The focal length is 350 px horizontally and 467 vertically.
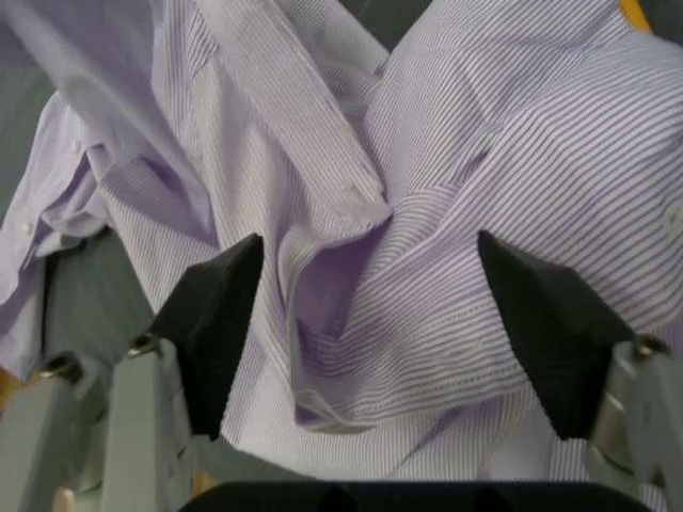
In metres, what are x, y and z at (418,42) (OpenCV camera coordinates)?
(0.044, -0.088, 0.187)

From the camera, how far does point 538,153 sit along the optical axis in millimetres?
126

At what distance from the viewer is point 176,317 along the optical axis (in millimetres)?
94

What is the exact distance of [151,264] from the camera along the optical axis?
26.0cm

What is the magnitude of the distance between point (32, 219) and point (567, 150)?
0.48m

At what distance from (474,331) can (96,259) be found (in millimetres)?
384

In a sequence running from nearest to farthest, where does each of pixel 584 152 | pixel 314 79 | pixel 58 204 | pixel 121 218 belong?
pixel 584 152
pixel 314 79
pixel 121 218
pixel 58 204

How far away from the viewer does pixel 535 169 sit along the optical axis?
0.13 meters

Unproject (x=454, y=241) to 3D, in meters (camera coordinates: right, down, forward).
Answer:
(0.048, -0.005, 0.143)

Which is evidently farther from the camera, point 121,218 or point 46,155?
point 46,155

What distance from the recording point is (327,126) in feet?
0.59

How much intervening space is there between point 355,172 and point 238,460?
7.80 inches

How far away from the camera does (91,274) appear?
1.188 feet

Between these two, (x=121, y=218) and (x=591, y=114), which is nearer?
(x=591, y=114)

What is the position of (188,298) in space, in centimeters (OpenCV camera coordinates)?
(-4.3, 0.9, 10.0)

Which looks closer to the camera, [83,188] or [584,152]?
[584,152]

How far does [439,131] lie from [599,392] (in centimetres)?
10.7

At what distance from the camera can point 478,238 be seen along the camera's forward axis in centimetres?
13.2

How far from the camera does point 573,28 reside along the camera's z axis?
16.4cm

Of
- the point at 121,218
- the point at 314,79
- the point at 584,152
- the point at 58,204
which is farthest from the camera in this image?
the point at 58,204

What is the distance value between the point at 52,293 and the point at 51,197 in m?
0.08

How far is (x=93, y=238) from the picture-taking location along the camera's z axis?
0.37 meters

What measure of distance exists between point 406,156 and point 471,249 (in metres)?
0.05
